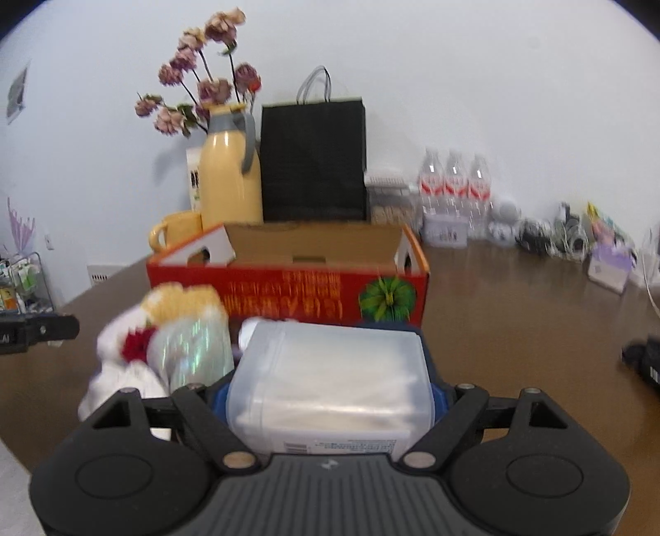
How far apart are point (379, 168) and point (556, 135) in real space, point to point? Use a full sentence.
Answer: Between point (379, 168) and point (556, 135), the distance is 20.8 in.
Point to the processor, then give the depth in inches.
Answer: I'd need a view that shows the processor, and this one doesn't.
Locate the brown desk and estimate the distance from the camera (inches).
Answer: (516, 313), 14.2 in
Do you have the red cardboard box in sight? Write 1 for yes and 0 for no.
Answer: 1
